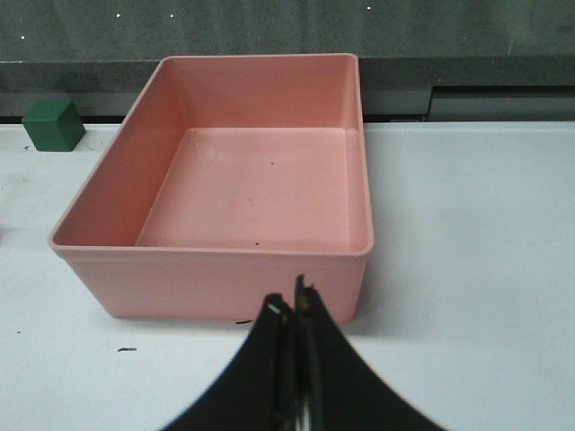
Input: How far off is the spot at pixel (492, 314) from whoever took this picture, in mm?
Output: 378 mm.
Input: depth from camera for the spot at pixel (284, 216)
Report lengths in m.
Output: 0.469 m.
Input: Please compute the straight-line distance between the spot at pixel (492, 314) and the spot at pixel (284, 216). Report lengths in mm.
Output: 214 mm.
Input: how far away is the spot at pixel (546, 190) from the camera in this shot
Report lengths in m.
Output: 0.481 m.
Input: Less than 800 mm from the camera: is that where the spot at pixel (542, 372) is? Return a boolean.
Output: True
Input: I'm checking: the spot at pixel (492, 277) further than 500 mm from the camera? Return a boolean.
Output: False
